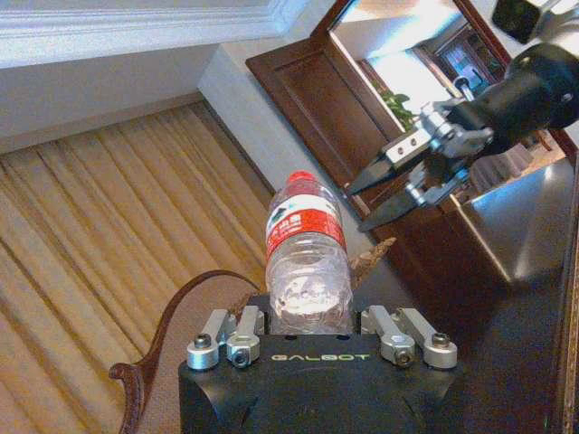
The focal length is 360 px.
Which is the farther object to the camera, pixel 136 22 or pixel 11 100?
pixel 136 22

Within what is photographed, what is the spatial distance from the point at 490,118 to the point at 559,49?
68 millimetres

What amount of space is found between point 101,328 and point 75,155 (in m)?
1.11

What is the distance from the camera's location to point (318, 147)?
2.14 meters

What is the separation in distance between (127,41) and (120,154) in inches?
32.65

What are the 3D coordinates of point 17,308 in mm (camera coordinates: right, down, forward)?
(-1315, 424, 1696)

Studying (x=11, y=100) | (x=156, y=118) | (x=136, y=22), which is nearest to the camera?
(x=11, y=100)

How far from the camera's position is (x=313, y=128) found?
2166 mm

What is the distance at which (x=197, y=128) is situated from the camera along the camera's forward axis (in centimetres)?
286.9

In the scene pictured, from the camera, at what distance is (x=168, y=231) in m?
2.35

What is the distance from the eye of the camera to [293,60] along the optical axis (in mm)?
2248

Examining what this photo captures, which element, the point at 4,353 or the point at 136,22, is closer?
the point at 4,353

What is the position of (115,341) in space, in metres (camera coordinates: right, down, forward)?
(-0.922, 0.634, 1.855)

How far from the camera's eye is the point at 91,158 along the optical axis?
2.27 meters

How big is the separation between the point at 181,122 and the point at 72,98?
1.02 meters

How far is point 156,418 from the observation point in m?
1.35

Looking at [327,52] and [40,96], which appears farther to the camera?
[327,52]

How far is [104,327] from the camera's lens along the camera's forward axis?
6.077 feet

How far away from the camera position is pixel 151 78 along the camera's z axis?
210.6 cm

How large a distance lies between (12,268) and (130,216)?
67.5 cm

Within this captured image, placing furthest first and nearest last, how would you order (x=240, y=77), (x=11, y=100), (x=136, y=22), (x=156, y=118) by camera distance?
(x=156, y=118) → (x=240, y=77) → (x=136, y=22) → (x=11, y=100)

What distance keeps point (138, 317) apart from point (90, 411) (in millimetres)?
500

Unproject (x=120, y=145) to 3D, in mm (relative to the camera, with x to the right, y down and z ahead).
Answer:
(-1167, -520, 2428)
